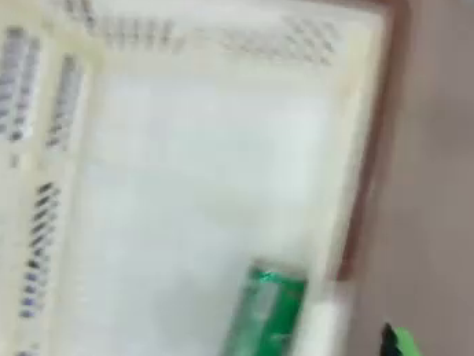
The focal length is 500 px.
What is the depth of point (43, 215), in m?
0.412
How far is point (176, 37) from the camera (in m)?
0.346
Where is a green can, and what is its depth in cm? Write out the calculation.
Position in the image: (257, 338)
Edges: (228, 332), (289, 353)
Size in the image = sqrt((289 - 228)^2 + (353 - 332)^2) = 65 px
True size ≈ 5.6 cm
Distance from the camera = focal length * true size / size in the image = 500 * 5.6 / 65 = 43.1 cm
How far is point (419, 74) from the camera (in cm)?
39.9
